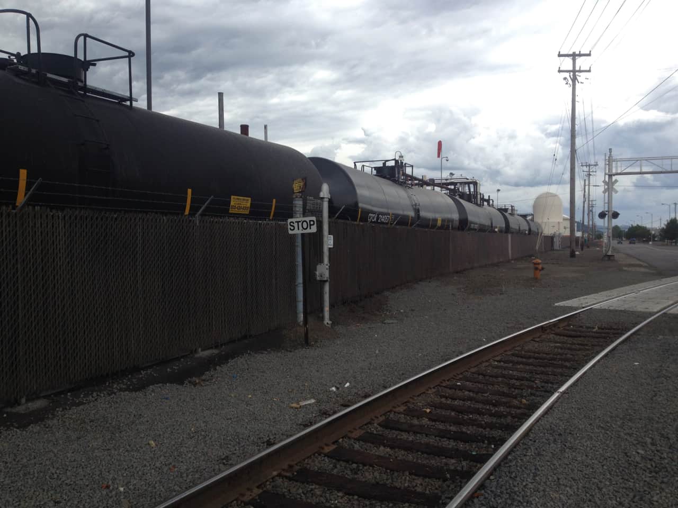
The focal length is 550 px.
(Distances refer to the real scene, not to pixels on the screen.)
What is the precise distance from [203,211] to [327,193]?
3132mm

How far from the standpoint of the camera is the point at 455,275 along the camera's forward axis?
77.2ft

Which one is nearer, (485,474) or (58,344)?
(485,474)

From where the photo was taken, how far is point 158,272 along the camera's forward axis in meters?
8.17

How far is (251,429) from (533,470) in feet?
9.04

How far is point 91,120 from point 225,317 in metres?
3.87

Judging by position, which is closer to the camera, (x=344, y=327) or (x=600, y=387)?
(x=600, y=387)

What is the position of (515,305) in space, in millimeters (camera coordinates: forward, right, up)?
(15969, 5163, -1509)

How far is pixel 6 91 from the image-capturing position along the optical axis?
6.43 metres

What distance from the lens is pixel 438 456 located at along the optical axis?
4898mm

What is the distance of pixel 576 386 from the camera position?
7105mm

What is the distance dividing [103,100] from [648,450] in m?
7.99

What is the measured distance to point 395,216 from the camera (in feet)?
59.0

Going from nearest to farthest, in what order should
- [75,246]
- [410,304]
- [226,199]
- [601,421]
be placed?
[601,421]
[75,246]
[226,199]
[410,304]

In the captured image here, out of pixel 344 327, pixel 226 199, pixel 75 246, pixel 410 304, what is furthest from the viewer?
pixel 410 304

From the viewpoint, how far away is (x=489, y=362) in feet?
28.4

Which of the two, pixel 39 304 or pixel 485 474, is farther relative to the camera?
pixel 39 304

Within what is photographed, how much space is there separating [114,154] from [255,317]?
4073 mm

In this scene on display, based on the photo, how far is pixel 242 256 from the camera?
32.5ft

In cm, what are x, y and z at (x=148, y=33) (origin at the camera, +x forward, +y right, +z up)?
(1325, -462, 535)

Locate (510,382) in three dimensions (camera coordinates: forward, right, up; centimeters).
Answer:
(736, 231, -174)

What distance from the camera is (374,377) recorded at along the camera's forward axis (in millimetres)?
7773

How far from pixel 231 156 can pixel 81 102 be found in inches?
109
